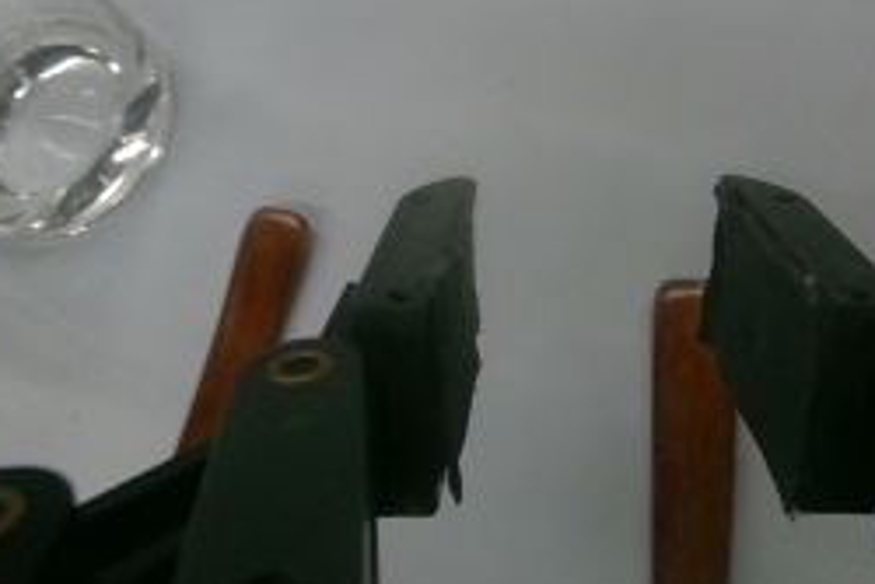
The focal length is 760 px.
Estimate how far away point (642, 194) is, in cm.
16.3
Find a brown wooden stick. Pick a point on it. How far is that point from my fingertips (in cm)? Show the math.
Where the fingertips would meet: at (588, 231), depth ~ 11.2 cm
Brown wooden stick: at (691, 396), depth ~ 13.8 cm
Forward = object depth - fingertip depth = 13.8 - 11.2 = 2.6 cm
Right of the fingertips ~ 2.1 cm
Down from the fingertips ~ 3.2 cm
Total distance = sqrt(forward**2 + right**2 + down**2) = sqrt(2.6**2 + 2.1**2 + 3.2**2) = 4.6 cm
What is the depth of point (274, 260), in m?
0.168
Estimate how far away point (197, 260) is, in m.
0.179
